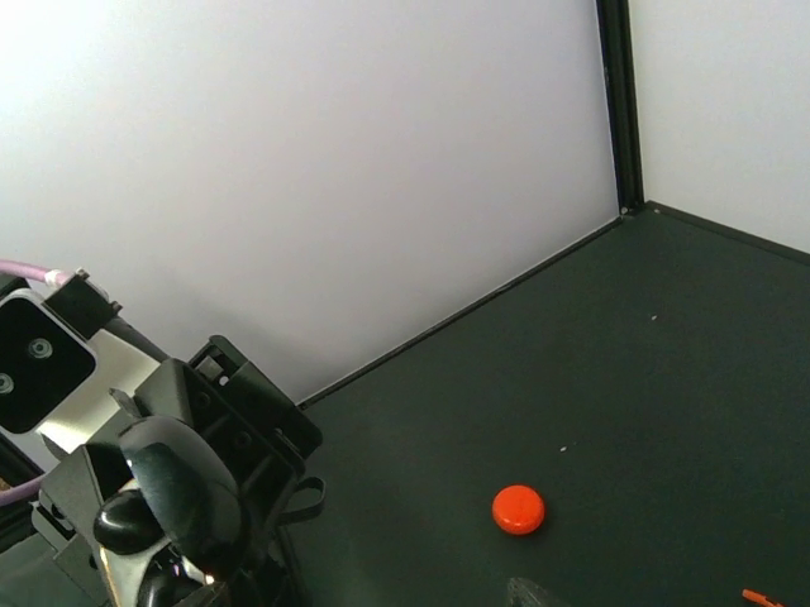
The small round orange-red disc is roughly 4.7cm across.
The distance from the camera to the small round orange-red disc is 53.4cm.
